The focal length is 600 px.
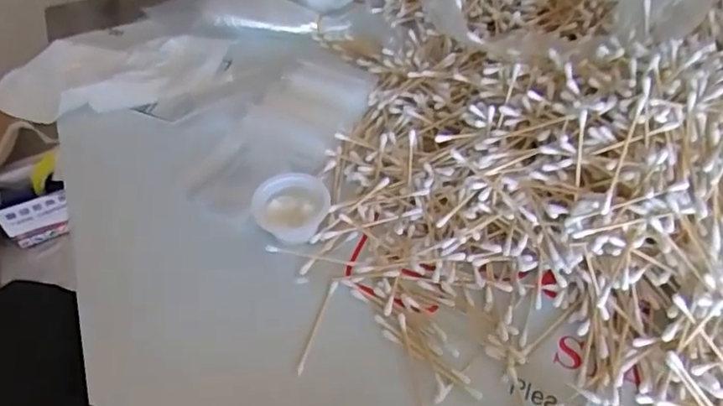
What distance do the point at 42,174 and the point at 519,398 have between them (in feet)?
2.754

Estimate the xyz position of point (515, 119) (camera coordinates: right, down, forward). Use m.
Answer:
(0.107, -0.058, 0.418)

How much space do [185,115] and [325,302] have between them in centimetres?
21.6

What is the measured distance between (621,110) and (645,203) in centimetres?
6.3

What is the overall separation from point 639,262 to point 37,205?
0.885 metres

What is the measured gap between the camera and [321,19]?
571mm

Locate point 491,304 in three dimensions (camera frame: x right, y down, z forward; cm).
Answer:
(8.5, 6.6, 39.3)

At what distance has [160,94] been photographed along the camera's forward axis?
1.695 feet

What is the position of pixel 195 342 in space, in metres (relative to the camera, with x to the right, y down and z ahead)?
(-0.109, 0.091, 0.394)

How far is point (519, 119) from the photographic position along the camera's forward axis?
0.416 meters

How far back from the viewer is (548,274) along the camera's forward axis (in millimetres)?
408

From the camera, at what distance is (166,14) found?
1.990ft

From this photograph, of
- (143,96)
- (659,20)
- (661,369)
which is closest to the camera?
(661,369)

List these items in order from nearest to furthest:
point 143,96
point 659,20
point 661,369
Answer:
point 661,369 < point 659,20 < point 143,96

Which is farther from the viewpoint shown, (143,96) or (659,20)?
(143,96)

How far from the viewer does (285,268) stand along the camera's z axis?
0.416m

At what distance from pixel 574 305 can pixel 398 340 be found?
0.389 ft

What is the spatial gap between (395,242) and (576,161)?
13.4 centimetres

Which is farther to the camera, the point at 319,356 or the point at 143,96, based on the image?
the point at 143,96

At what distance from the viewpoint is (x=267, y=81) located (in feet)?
1.713

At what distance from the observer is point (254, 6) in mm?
582

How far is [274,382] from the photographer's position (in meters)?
0.374

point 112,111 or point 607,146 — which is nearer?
point 607,146
